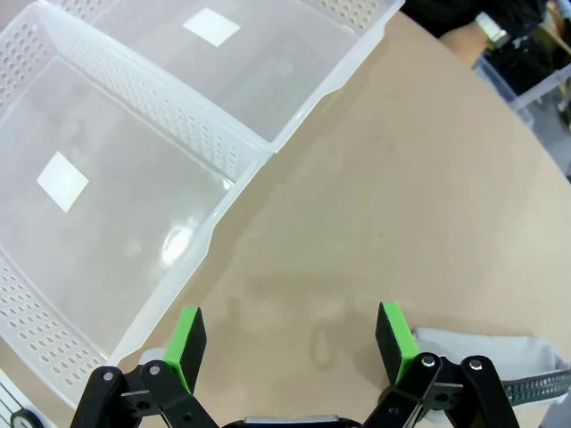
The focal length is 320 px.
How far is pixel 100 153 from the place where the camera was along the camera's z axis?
0.824 ft

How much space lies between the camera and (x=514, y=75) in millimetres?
1311

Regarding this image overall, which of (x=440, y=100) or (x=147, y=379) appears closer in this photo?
(x=147, y=379)

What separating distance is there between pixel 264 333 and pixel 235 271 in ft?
0.184

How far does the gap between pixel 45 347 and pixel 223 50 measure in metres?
0.302

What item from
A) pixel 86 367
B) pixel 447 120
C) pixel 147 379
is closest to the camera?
pixel 147 379

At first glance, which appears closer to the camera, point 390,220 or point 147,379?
point 147,379

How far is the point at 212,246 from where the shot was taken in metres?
0.258

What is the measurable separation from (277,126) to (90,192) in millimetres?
174

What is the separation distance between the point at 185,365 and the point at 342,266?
0.618 ft

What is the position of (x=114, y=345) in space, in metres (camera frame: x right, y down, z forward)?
(-0.143, 0.104, 0.230)

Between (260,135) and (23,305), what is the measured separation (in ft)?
0.828

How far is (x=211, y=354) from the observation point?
0.803 feet

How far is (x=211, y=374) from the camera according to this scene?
24.2cm

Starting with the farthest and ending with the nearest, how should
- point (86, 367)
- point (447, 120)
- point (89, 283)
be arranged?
point (447, 120), point (89, 283), point (86, 367)

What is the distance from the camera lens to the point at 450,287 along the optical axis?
0.284 metres

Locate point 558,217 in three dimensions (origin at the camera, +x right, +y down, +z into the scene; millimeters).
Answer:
(367, -4, 326)

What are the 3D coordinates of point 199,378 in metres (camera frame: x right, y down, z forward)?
(-0.072, 0.131, 0.240)

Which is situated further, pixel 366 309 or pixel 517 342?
pixel 517 342

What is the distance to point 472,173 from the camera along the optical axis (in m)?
0.307

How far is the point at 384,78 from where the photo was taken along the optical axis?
30.6 cm

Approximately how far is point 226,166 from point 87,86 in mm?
173

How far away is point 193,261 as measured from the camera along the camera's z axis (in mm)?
183
